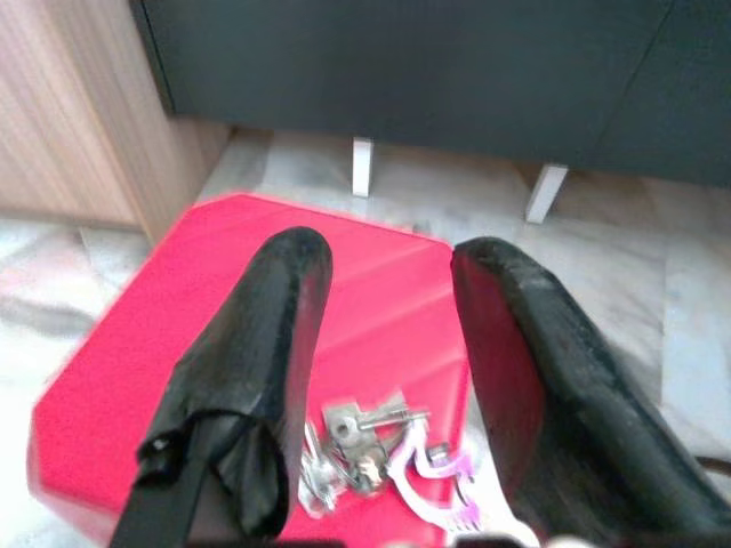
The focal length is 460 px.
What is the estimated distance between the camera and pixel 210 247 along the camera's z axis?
0.38 metres

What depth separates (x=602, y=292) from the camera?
0.94m

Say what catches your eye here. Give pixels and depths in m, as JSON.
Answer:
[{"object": "purple tag", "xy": [400, 462], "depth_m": 0.262}]

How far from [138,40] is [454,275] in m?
0.86

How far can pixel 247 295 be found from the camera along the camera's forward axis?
68 mm

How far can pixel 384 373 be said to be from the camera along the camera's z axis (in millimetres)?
309

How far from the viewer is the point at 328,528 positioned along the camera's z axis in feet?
0.81

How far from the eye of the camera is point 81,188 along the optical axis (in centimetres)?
82.5

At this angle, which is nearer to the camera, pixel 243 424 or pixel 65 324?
pixel 243 424

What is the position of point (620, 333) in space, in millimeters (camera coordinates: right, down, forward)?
(488, 123, 888)

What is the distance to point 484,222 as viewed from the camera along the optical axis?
105.7 centimetres

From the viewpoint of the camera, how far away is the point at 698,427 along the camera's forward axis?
780 millimetres

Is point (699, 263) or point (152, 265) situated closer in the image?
point (152, 265)

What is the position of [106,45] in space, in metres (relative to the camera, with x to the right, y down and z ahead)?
(-0.385, -0.335, 0.691)

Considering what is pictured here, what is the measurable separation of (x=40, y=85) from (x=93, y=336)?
537mm

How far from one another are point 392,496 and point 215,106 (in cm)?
78.0

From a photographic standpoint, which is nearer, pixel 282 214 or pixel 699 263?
pixel 282 214

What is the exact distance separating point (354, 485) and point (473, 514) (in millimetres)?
71
